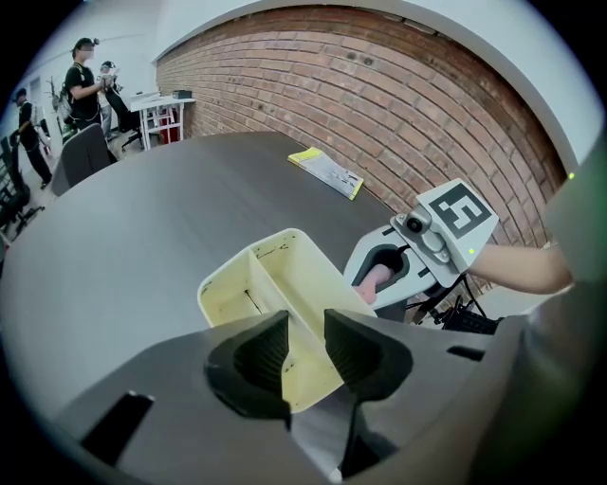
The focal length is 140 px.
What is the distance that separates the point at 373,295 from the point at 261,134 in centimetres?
72.9

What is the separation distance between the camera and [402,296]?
0.124 m

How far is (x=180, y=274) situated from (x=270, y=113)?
0.860m

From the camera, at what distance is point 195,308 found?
0.150 metres

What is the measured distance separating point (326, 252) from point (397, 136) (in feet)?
1.674

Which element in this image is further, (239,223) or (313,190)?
(313,190)

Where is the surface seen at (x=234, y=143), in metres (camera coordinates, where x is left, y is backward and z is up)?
(0.251, -0.428, 0.348)

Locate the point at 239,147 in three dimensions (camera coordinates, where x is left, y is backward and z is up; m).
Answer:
(0.225, -0.421, 0.322)

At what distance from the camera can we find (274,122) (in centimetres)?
63.4

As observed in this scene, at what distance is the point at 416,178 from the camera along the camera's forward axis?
16.95 inches

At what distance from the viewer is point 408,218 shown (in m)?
0.136

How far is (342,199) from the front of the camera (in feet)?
1.404

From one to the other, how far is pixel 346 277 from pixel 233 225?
20.7cm

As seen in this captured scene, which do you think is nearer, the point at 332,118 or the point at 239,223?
the point at 239,223

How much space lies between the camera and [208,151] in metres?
0.354

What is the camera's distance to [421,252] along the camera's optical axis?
133 mm

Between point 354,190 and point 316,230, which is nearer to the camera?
point 316,230
